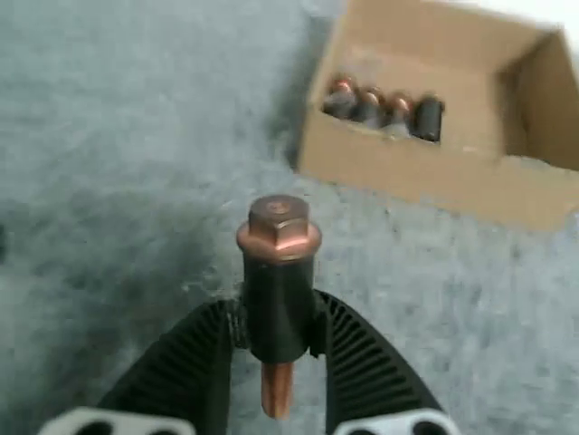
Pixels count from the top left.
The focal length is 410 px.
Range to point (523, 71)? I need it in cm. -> 31.2 centimeters, roughly.
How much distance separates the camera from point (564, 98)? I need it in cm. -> It's roughly 25.8 centimeters from the lens.
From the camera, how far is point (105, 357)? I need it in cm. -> Estimated at 16.9 centimeters.
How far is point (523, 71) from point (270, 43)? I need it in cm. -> About 19.8 centimeters, straight-line.
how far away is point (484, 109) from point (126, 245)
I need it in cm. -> Approximately 26.7 centimeters.
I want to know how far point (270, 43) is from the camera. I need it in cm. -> I'd estimate 33.3 centimeters.
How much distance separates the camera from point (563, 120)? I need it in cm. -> Maybe 25.1 centimeters.
